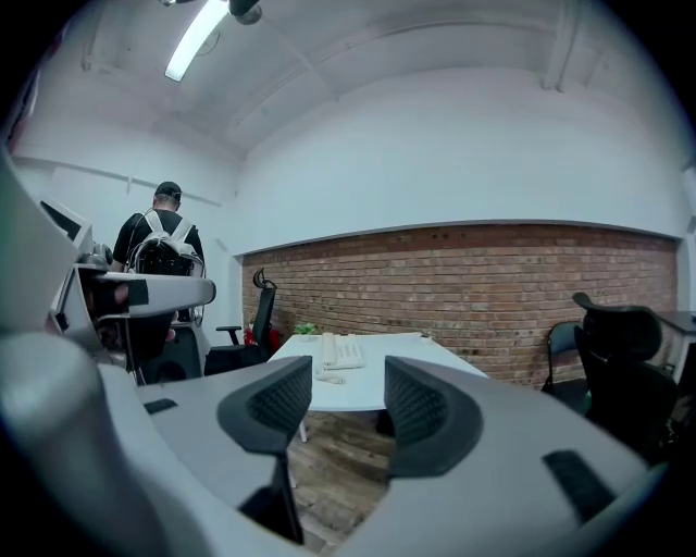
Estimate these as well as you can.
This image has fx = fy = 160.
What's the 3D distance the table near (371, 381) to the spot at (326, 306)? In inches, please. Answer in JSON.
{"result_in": 36.1}

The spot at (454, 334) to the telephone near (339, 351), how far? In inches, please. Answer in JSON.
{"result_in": 30.5}

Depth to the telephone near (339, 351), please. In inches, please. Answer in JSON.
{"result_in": 24.6}

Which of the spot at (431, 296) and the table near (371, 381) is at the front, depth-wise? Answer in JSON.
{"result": "table near (371, 381)"}

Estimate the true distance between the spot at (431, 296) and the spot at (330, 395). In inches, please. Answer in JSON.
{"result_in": 33.9}

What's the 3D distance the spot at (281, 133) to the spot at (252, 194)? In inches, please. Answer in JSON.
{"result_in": 35.2}

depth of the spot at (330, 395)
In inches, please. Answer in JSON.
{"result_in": 16.3}

